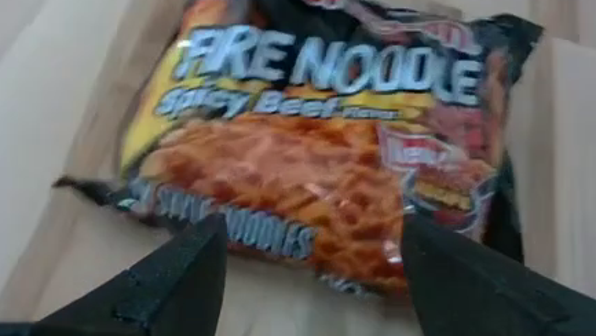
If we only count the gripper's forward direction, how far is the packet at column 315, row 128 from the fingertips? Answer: 1.1 inches
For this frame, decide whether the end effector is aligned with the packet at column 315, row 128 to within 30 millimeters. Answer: Yep
